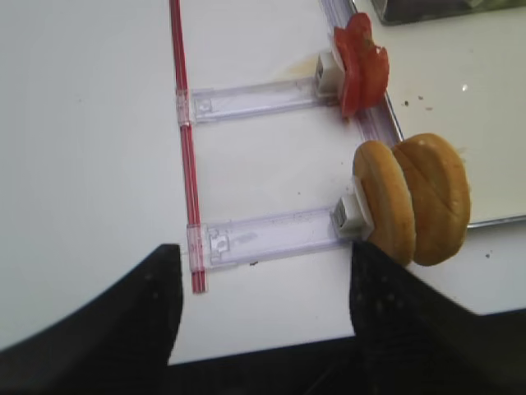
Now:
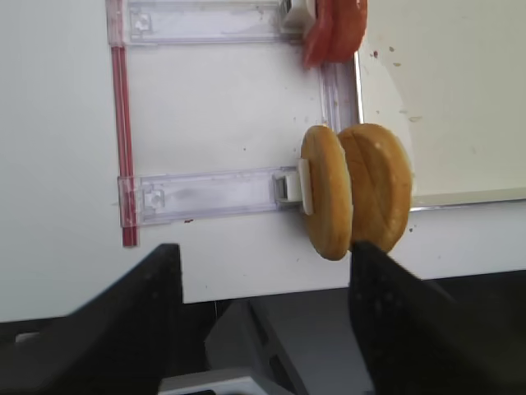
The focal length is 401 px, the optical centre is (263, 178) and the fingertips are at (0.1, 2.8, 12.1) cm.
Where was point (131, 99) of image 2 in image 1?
[197, 164]
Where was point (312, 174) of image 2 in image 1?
[366, 190]
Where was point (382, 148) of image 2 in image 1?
[426, 143]
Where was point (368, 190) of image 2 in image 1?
[423, 186]
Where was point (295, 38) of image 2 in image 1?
[331, 100]
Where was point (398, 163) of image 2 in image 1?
[445, 150]
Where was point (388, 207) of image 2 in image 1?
[446, 191]
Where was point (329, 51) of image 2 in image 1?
[362, 97]
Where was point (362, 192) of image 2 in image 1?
[418, 191]
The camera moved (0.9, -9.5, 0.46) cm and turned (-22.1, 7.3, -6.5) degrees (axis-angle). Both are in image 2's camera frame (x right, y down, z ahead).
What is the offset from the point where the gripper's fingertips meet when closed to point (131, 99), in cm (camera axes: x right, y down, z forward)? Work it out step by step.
In image 1: (197, 164)
Lens distortion: small
With the camera's turn undone = (197, 164) rotated by (22.1, -7.3, 6.5) degrees = (145, -16)
Shift in y = -16 - 99 = -115 px
Pixels from centre = -16 - 178 = -194 px
Depth = (focal length * move down - pixels from centre * move ahead) / shift = (401 * (-9.5) - (-194) * 0.46) / (-115) = (-3809.5 - (-89.24)) / (-115) = -3720.26 / (-115) = 32.4 cm
Right of the camera = (x - centre x) * depth / focal length = (131 - 263) * 32.4 / 401 = -10.7 cm
Down from the camera = (y - centre y) * depth / focal length = (99 - 178) * 32.4 / 401 = -6.4 cm
From the fingertips = (right, down, depth) - fingertips = (-10.7, -6.4, 32.4) - (0.1, 2.8, 12.1) = (-10.8, -9.2, 20.3) cm
Would closing now pinch that exact spot? no
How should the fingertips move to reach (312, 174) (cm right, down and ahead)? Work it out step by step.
In image 1: (366, 190)
Lens distortion: small
With the camera's turn undone = (366, 190) rotated by (22.1, -7.3, 6.5) degrees = (324, 40)
Shift in y = 40 - 174 = -134 px
Pixels from centre = 40 - 178 = -138 px
Depth = (focal length * move down - pixels from centre * move ahead) / shift = (401 * (-9.5) - (-138) * 0.46) / (-134) = (-3809.5 - (-63.48)) / (-134) = -3746.02 / (-134) = 28.0 cm
Right of the camera = (x - centre x) * depth / focal length = (312 - 263) * 28.0 / 401 = 3.4 cm
Down from the camera = (y - centre y) * depth / focal length = (174 - 178) * 28.0 / 401 = -0.3 cm
From the fingertips = (right, down, depth) - fingertips = (3.4, -0.3, 28.0) - (0.1, 2.8, 12.1) = (3.3, -3.1, 15.9) cm
Would closing now pinch that exact spot? no
